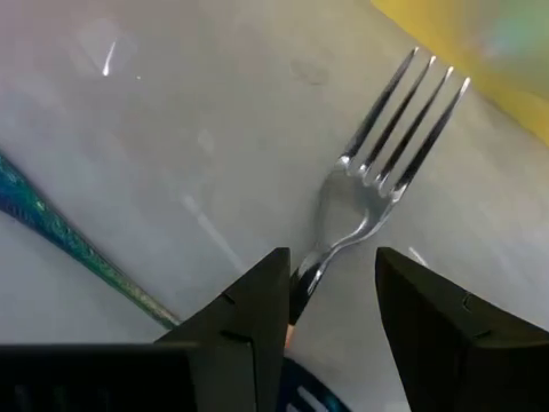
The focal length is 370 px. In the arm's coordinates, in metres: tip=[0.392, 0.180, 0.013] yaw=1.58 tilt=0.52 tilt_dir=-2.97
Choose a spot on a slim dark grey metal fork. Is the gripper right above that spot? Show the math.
Slim dark grey metal fork: at (359, 199)
Going straight down, the gripper lands at: (344, 269)
Gap right in the image ≈ 0.005 m
Gap up in the image ≈ 0.023 m
Image right, in the arm's axes = (cos(yaw), sin(yaw)) = (cos(1.58), sin(1.58)) = (-0.009, 1.000)
Image up, in the arm's axes = (-sin(yaw), cos(yaw)) = (-1.000, -0.009)
Move = gap right · image right + gap up · image up = 0.005 · (-0.009, 1.000) + 0.023 · (-1.000, -0.009) = (-0.023, 0.005) m
Goal = tip + move = (0.392, 0.180) + (-0.023, 0.005) = (0.369, 0.185) m
Length of the move = √((-0.023)² + 0.005²) = 0.024 m
Lined up (within 0.02 m)? 0.024 ≥ 0.02, so no
